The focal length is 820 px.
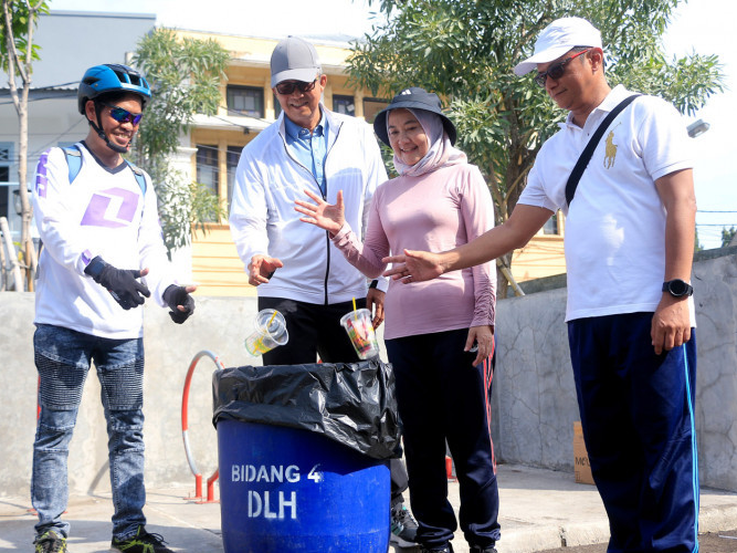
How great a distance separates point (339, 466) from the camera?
298cm

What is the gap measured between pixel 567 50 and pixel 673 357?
109cm

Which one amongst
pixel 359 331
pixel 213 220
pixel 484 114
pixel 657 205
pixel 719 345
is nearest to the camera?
pixel 657 205

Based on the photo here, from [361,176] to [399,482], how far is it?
4.84 feet

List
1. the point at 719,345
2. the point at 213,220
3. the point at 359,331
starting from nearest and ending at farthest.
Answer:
the point at 359,331
the point at 719,345
the point at 213,220

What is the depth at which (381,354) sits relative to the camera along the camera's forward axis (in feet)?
22.9

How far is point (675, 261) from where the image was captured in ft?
8.38

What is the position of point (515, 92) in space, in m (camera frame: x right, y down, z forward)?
(2.12, -2.66, 11.85)

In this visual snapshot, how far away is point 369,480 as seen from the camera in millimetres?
3068

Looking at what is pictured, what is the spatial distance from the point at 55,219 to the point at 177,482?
3205 mm

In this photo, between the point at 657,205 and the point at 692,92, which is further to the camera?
the point at 692,92

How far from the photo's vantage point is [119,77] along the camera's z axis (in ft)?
12.4

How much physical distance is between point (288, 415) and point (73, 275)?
133cm

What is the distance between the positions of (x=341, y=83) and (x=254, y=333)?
69.7 ft

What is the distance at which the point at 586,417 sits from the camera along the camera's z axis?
283 cm

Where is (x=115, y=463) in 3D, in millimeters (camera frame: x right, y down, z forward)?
(-1149, 850, 3718)

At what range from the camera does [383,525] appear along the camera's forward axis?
317 cm

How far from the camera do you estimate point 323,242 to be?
3744 mm

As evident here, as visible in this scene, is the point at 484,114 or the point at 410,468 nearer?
the point at 410,468

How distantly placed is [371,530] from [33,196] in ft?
6.81

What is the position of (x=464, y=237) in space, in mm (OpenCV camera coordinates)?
(420, -171, 3582)

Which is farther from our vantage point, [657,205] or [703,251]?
[703,251]

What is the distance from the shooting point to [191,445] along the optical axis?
20.7 feet
